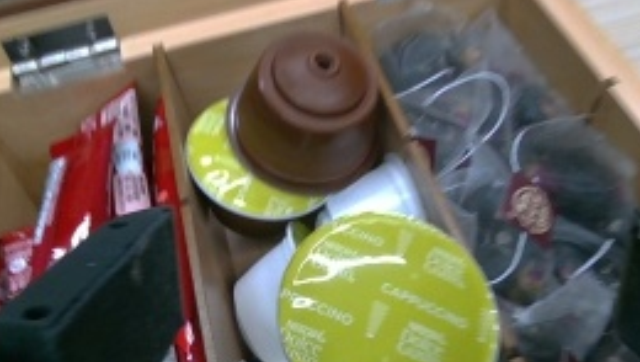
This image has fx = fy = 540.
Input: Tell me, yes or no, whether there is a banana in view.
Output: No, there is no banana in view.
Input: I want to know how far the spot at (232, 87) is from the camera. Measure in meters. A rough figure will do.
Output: 0.22 meters
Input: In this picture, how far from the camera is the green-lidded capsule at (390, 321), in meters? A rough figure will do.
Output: 0.12 meters
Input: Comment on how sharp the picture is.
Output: The picture is somewhat blurry and lacks fine detail.
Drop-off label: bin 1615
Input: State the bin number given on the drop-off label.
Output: The drop-off label gives bin 1615.
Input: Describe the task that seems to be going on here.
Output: The gripper seems to be sorting or picking up drink items in a divided wooden box.
